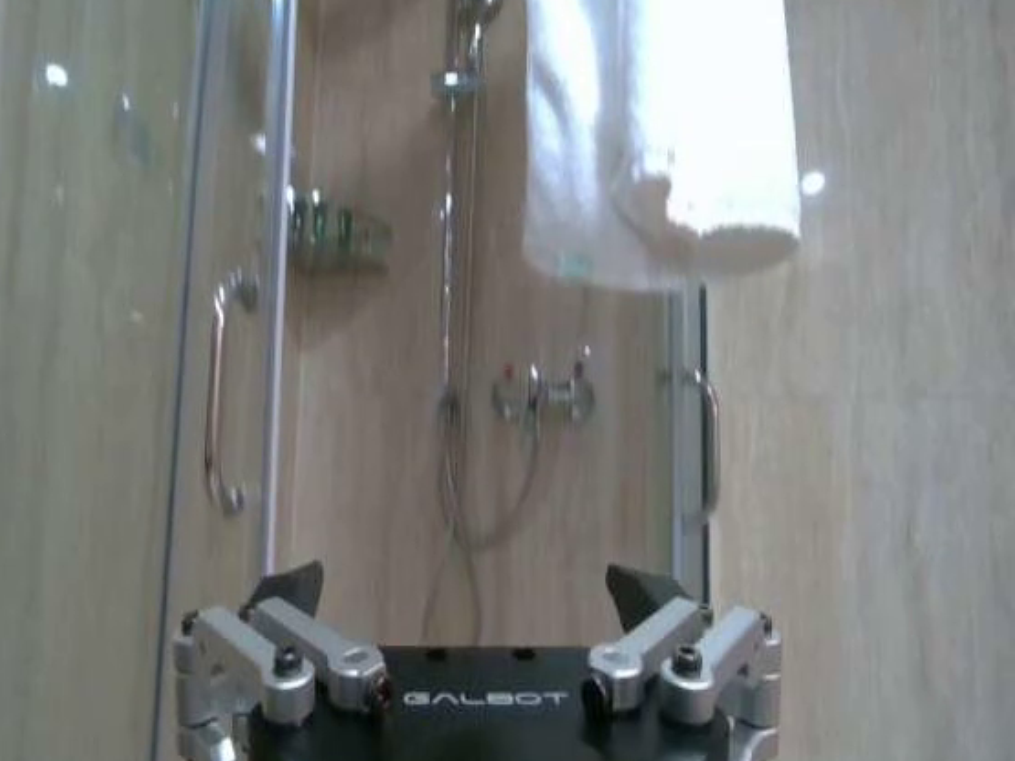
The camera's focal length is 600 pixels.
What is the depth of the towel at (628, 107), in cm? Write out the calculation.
True size ≈ 22.0 cm
Opposite edges: (527, 116), (790, 94)
Size in pixels = sqrt((790 - 527)^2 + (116 - 94)^2) = 264 px
Distance = focal length * true size / size in pixels = 600 * 22.0 / 264 = 50.0 cm
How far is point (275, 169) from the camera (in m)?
0.502
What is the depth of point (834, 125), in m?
1.058
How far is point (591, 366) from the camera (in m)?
1.144
